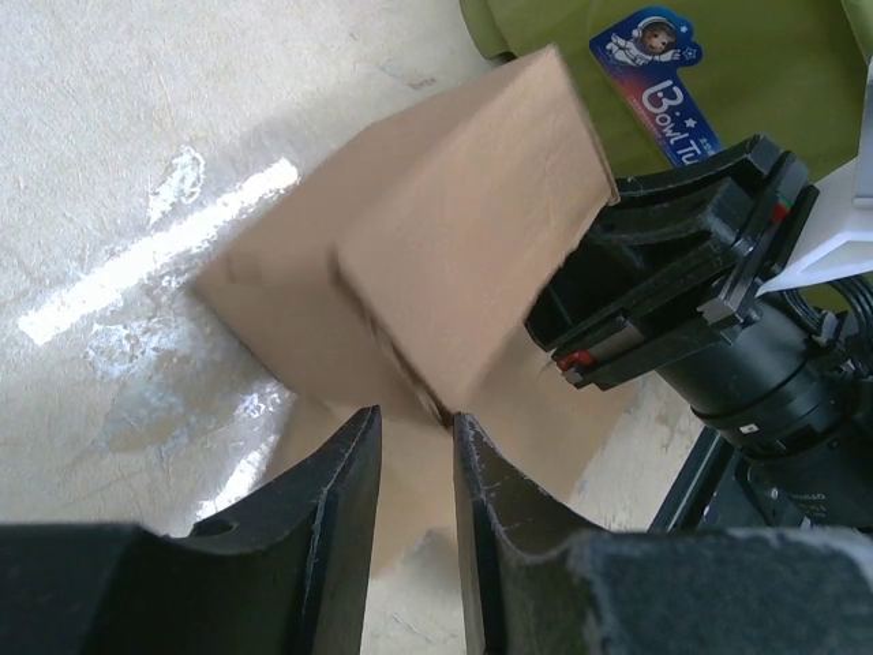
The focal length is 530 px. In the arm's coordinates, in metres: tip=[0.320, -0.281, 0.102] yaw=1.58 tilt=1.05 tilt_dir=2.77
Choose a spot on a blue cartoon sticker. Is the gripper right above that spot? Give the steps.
Blue cartoon sticker: at (655, 60)
Going straight down, the gripper lands at: (415, 419)
Error right in the image ≈ 0.122 m
Error up in the image ≈ 0.152 m
Image right, in the arm's axes = (cos(yaw), sin(yaw)) = (cos(1.58), sin(1.58)) = (-0.009, 1.000)
Image up, in the arm's axes = (-sin(yaw), cos(yaw)) = (-1.000, -0.009)
Move = error right × image right + error up × image up = 0.122 × (-0.009, 1.000) + 0.152 × (-1.000, -0.009) = (-0.153, 0.121) m
New position = tip + move = (0.320, -0.281) + (-0.153, 0.121) = (0.167, -0.160) m
Length of the move = √((-0.153)² + 0.121²) = 0.195 m
Lined up (within 0.02 m)? 0.195 ≥ 0.02, so no
